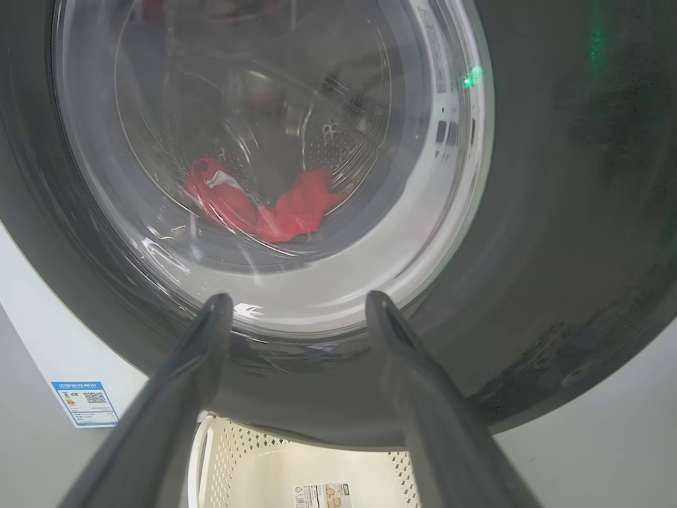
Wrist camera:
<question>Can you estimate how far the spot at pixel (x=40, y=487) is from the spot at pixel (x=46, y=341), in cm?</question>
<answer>23.4 cm.</answer>
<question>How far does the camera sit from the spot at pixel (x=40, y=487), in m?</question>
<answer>0.424 m.</answer>
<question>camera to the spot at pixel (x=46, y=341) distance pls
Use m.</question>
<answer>0.380 m.</answer>
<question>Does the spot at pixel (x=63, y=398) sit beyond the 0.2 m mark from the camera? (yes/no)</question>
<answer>Yes.</answer>
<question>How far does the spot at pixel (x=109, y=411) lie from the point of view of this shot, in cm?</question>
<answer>47.5 cm.</answer>
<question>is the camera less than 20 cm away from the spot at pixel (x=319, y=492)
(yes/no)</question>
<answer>No.</answer>
